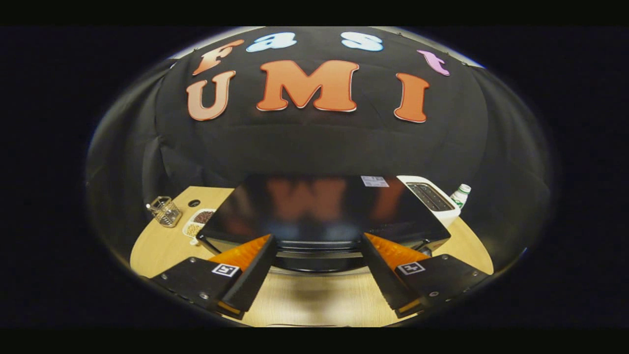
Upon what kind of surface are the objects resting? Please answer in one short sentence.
The objects are resting on a light, wood-toned tabletop.
What's the range from the camera to the point at (319, 209), in mm? Tell me briefly.
213 millimeters from the camera.
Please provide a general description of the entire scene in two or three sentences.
The photograph presents a fisheye view of a table bearing a large, glossy black object, with several smaller items on either side of it. Two gripper fingers with orange and black parts extend into the view from below. Behind the table, a dark backdrop displays colourful letters that spell "Fast UMI".
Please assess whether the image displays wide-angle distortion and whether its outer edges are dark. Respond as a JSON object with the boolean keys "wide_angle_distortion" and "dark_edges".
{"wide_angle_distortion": true, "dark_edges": true}
